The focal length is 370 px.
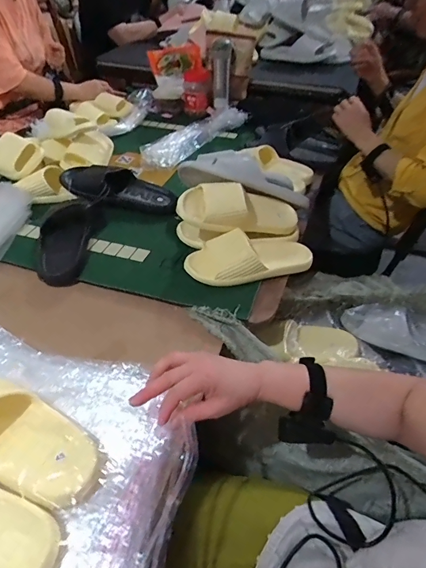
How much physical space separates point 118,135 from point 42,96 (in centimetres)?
38.6

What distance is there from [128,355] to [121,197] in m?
0.448

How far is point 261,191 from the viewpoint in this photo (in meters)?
0.801

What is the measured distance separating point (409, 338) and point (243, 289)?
14.25 inches

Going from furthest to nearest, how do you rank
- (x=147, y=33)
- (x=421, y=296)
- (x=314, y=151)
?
(x=147, y=33)
(x=314, y=151)
(x=421, y=296)

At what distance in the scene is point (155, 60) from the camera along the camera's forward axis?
1411mm

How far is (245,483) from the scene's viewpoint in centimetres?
59.0

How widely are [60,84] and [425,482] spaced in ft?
5.292

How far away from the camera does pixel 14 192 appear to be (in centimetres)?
89.9

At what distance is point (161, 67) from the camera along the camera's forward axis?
1433 mm

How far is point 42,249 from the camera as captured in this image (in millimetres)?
779

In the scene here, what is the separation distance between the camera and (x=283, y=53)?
1.725 meters

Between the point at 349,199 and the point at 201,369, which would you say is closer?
the point at 201,369

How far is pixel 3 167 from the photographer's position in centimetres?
97.7

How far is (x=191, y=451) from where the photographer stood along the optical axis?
43.7 cm

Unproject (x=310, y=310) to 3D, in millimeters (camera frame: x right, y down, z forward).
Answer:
(221, 61, 848)

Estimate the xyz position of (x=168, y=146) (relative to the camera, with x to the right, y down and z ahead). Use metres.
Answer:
(-0.133, -0.412, 1.118)

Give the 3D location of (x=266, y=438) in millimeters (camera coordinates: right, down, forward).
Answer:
(95, 271, 658)

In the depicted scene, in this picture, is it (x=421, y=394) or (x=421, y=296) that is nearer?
(x=421, y=394)

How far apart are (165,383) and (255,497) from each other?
0.261 meters

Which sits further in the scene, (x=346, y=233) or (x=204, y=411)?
(x=346, y=233)

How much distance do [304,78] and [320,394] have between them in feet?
5.873

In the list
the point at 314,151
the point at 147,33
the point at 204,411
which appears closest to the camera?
the point at 204,411
